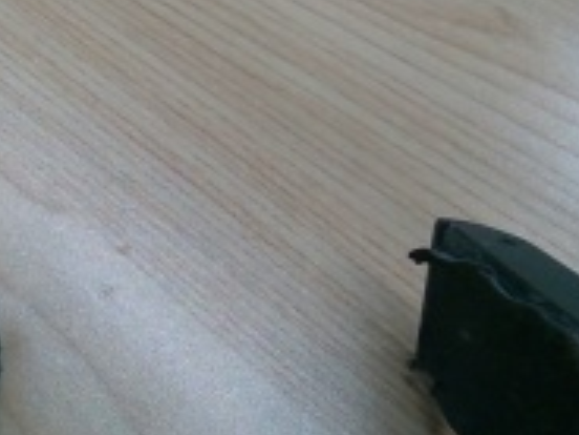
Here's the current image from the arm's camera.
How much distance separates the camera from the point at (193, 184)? The camera is 12.1 centimetres from the point at (193, 184).
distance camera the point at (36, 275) I'd say 10.7 centimetres.
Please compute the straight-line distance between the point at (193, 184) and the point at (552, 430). Estimated: 6.9 centimetres.
